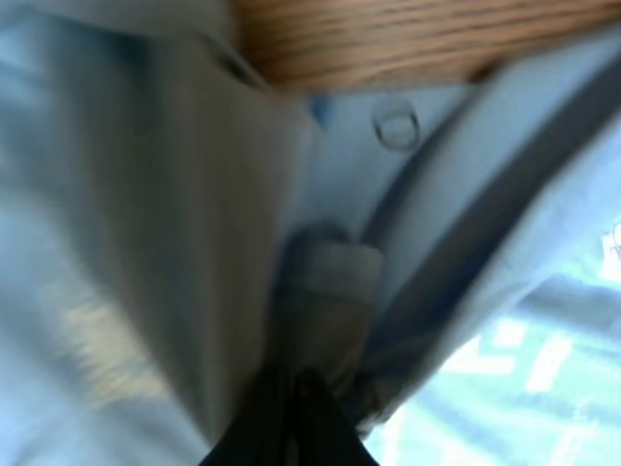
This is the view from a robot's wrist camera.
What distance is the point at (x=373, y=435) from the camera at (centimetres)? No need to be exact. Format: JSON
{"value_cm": 22}
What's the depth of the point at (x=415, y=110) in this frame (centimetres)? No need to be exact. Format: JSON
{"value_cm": 15}
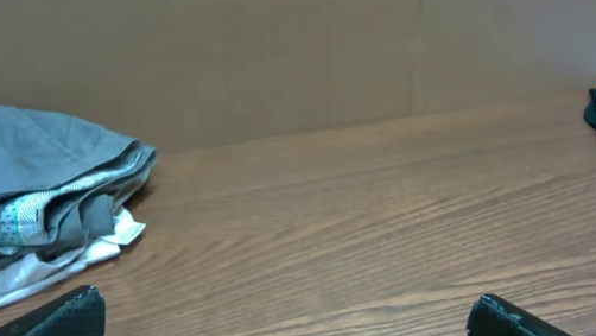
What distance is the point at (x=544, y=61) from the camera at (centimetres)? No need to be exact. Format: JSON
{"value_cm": 70}
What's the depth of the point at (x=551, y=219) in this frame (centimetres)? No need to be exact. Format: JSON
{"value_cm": 40}
